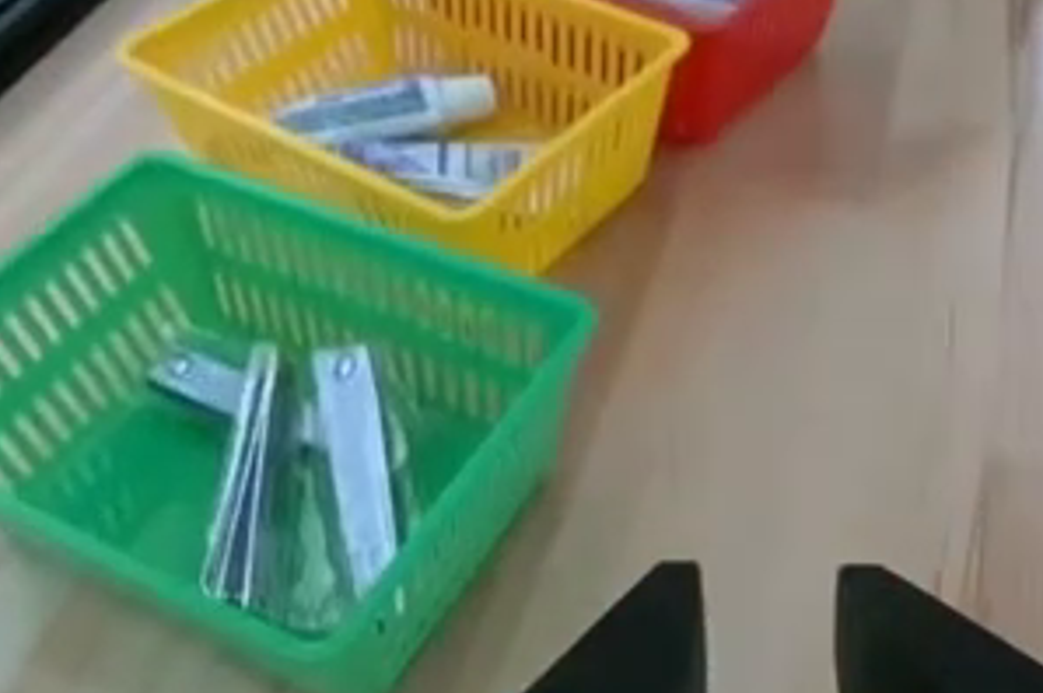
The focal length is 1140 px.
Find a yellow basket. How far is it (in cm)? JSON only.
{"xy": [376, 8], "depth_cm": 42.7}
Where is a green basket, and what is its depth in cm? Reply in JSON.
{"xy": [5, 397], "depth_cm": 30.0}
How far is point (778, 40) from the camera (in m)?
0.420
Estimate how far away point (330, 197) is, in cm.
33.6
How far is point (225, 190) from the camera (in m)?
0.314
